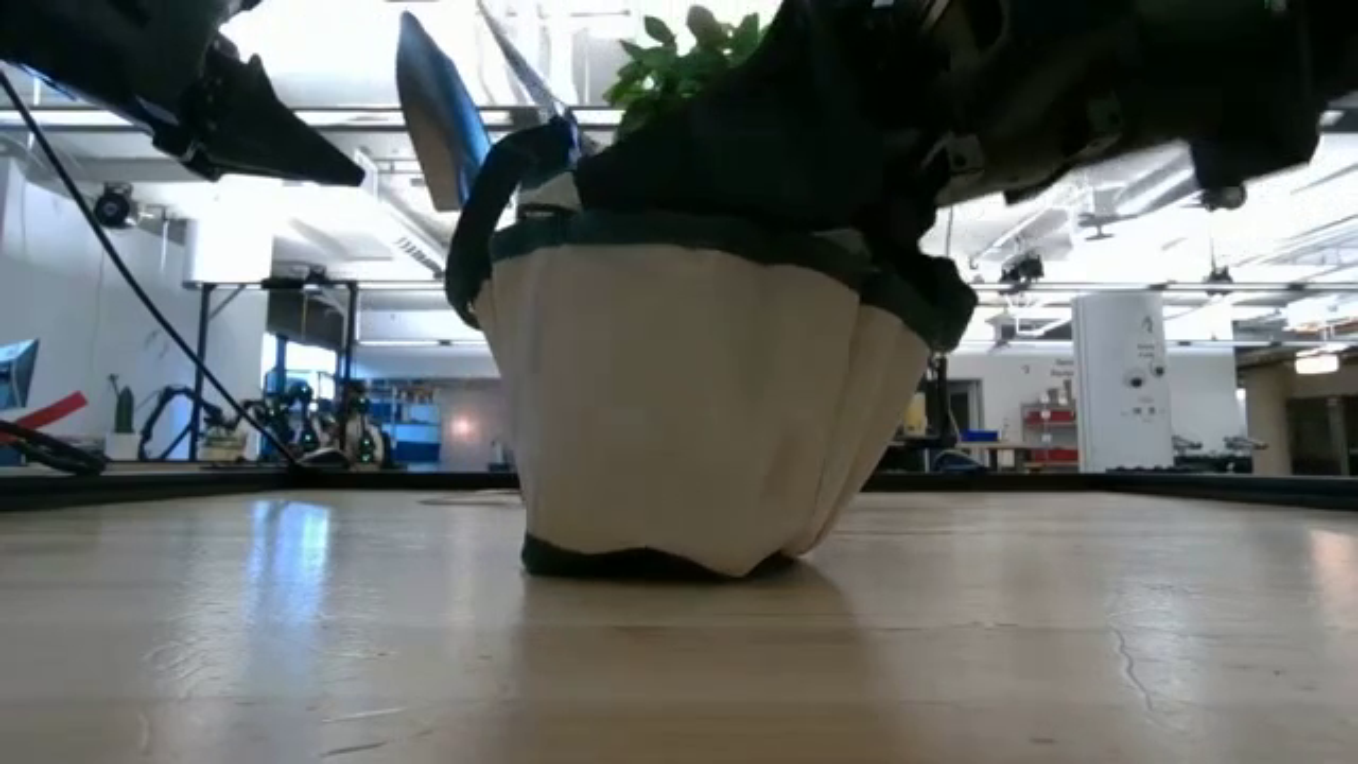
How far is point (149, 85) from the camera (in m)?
0.291
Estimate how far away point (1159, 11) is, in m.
0.187
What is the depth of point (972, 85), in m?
0.128
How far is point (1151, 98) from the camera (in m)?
0.193
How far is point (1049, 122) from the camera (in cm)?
18.9
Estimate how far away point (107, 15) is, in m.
0.332
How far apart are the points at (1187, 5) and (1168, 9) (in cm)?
0.6
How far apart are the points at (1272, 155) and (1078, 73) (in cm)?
7.6
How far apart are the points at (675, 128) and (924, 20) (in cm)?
6.5
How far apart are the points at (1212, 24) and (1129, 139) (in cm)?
3.3
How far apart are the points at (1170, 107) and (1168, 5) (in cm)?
2.7
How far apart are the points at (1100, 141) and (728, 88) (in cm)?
10.4
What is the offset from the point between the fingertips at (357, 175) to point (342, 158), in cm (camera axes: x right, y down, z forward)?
-0.3, -0.6, -1.2
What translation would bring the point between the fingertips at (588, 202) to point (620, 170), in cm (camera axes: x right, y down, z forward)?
1.1, -0.5, -1.5
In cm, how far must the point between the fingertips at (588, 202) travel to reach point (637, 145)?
2.5
